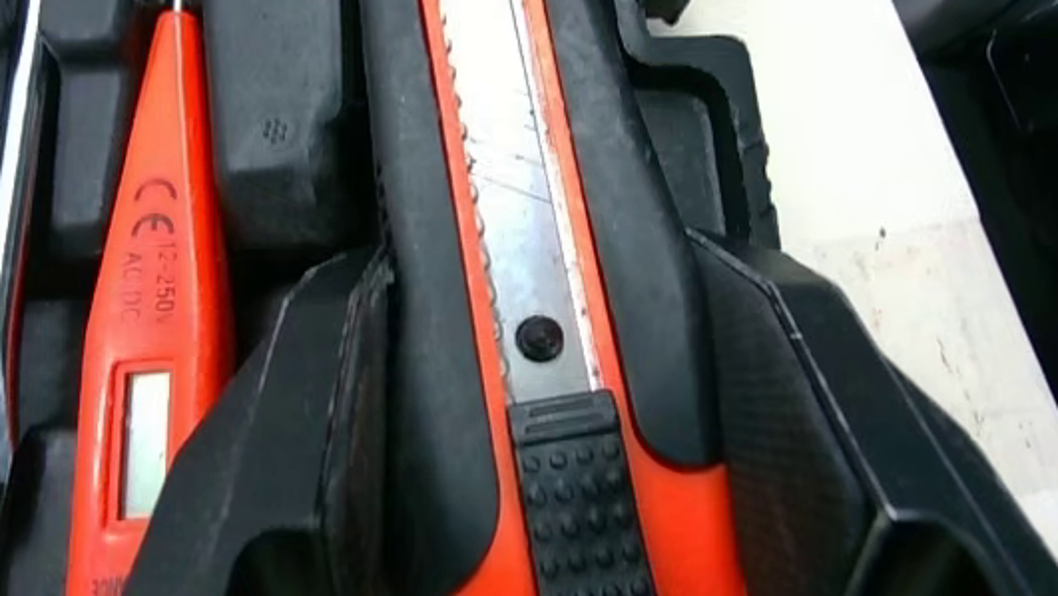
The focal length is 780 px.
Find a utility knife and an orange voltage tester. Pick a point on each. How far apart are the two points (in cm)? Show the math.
Utility knife: pixel (532, 256), depth ≈ 9.0 cm
Orange voltage tester: pixel (156, 317), depth ≈ 9.1 cm
Gap in the image plane ≈ 4.5 cm
Depth gap = 9.1 - 9.0 = 0.1 cm
Total distance = √(gap in the image plane² + depth gap²) = √(4.5² + 0.1²) = 4.5 cm
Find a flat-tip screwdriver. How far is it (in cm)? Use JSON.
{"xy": [4, 280], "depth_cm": 9.7}
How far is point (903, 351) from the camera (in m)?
0.136
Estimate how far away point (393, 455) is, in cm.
8.1
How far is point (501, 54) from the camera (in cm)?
10.0
